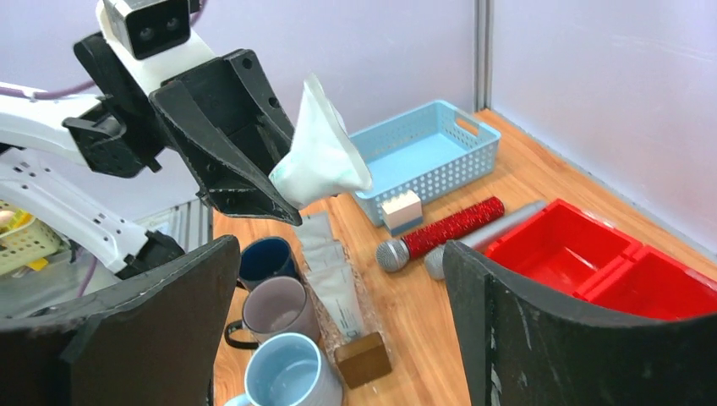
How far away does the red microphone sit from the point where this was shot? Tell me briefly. Estimated at 581 millimeters.
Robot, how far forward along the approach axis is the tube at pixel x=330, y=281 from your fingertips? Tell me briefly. That'd be 109 millimeters.
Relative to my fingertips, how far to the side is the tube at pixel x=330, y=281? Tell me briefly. It's 22 millimeters to the left.
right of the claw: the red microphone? yes
